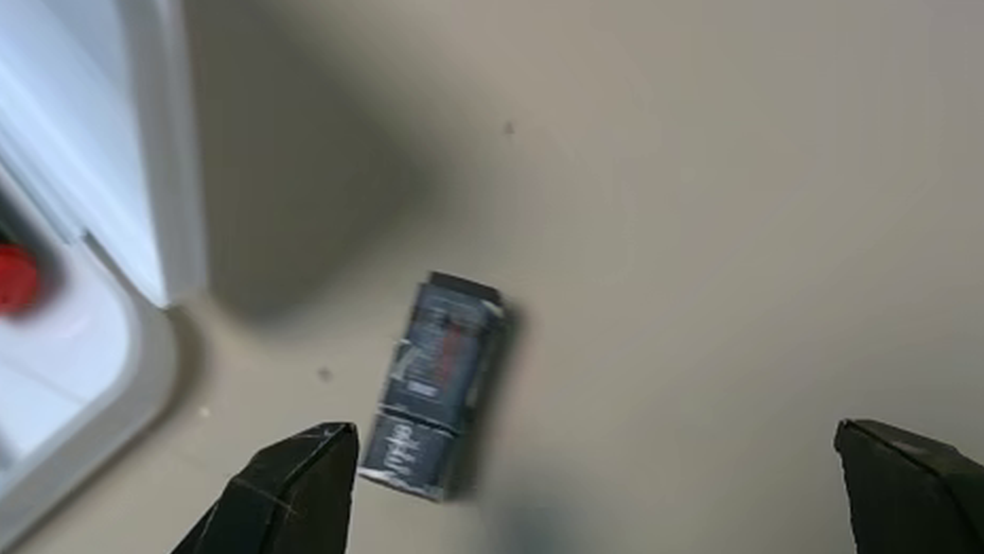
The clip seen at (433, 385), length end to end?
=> roughly 4.3 cm
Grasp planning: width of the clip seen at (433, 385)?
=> roughly 2.2 cm
